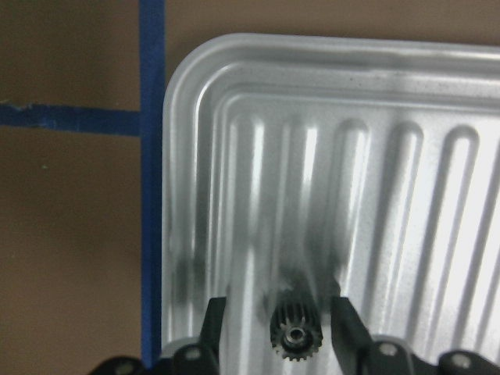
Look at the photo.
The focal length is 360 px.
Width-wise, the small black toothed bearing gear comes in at 21 millimetres.
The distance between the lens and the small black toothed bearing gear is 146 millimetres.
